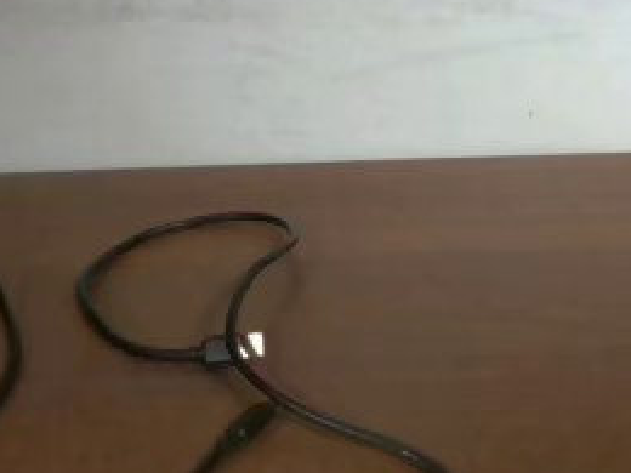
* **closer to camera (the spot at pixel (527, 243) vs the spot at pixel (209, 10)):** spot at pixel (527, 243)
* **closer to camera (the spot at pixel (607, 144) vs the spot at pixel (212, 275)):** spot at pixel (212, 275)
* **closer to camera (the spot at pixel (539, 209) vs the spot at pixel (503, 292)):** spot at pixel (503, 292)
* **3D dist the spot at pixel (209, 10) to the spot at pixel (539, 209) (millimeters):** 276
